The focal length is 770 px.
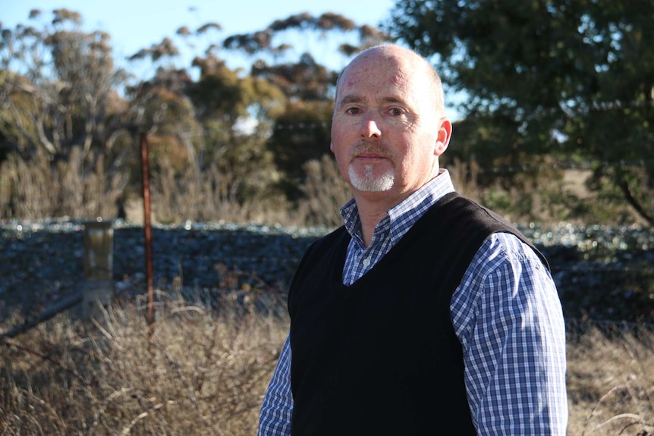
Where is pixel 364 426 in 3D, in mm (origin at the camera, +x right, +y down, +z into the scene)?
(88, 490, 1806)

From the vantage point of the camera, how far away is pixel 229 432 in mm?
3736

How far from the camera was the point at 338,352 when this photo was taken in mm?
1902

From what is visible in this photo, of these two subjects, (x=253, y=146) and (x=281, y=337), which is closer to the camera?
(x=281, y=337)

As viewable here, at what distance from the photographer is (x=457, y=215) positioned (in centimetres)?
186

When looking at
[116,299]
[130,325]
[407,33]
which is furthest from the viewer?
[407,33]

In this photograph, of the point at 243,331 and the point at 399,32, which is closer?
the point at 243,331

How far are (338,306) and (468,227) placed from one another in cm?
40

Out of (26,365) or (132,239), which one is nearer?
(26,365)

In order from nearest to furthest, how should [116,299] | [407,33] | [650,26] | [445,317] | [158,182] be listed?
1. [445,317]
2. [116,299]
3. [650,26]
4. [407,33]
5. [158,182]

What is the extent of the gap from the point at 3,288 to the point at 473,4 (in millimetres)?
6045

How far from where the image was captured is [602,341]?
16.9 ft

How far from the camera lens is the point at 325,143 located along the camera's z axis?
59.9 ft

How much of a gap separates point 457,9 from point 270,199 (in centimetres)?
928

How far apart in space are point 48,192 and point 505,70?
27.4 ft

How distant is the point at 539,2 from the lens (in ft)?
25.3

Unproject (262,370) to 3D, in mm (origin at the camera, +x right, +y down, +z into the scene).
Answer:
(-340, 809, 4082)

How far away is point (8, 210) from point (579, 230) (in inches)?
373

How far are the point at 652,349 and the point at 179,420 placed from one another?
302 cm

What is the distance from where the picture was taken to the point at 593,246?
6.89 m

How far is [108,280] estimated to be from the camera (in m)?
5.53

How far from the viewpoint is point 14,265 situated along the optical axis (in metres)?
9.27

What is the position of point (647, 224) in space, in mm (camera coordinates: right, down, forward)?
(3247, 61, 7793)
